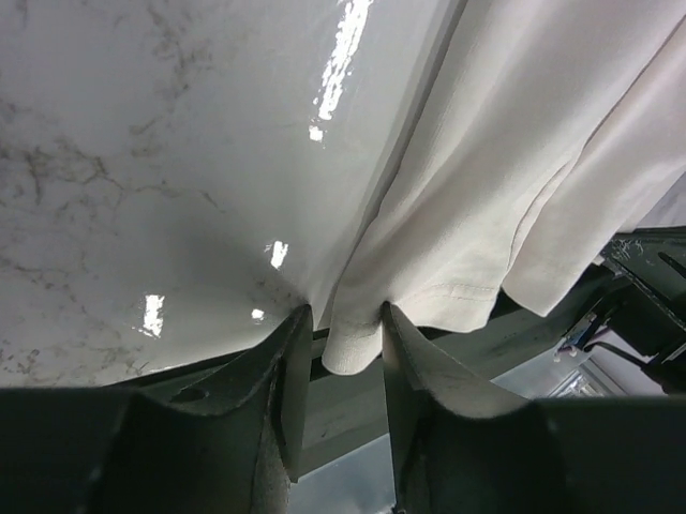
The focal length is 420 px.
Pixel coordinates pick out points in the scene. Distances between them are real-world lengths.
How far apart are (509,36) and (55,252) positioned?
113 millimetres

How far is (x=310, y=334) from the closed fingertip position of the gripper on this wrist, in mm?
17

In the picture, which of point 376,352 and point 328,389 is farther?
point 328,389

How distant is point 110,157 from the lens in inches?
3.02

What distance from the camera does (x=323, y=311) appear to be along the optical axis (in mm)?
157

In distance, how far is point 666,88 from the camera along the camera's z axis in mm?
150

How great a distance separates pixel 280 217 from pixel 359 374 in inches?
5.00

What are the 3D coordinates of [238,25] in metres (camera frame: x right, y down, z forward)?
(-0.019, -0.041, 0.073)

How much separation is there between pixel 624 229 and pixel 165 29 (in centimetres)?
29.3

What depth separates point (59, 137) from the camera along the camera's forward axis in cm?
7.0

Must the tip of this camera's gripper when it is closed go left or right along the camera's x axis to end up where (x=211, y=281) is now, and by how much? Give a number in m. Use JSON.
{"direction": "left", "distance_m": 0.036}

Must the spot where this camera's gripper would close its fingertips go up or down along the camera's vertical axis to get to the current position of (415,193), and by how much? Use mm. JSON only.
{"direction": "up", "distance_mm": 38}

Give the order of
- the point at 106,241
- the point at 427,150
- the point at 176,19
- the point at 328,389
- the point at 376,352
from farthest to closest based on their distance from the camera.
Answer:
1. the point at 328,389
2. the point at 376,352
3. the point at 427,150
4. the point at 106,241
5. the point at 176,19

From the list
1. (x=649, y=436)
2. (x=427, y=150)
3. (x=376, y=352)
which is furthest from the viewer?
(x=376, y=352)

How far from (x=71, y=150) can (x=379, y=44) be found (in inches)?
2.55

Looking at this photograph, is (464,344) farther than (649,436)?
Yes

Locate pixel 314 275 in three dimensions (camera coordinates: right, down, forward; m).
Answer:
(-0.011, 0.005, 0.138)

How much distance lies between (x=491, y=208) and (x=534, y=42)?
0.048 meters

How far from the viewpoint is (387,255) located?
13.5cm

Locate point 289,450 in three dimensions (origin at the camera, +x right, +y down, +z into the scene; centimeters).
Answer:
(-1.4, 4.5, 9.7)

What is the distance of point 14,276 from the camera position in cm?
8.2

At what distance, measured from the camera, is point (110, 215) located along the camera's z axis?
0.085m

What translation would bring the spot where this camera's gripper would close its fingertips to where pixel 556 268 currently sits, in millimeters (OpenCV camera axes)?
(94, -15, 37)

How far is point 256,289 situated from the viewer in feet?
0.416

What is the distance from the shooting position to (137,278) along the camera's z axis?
99mm
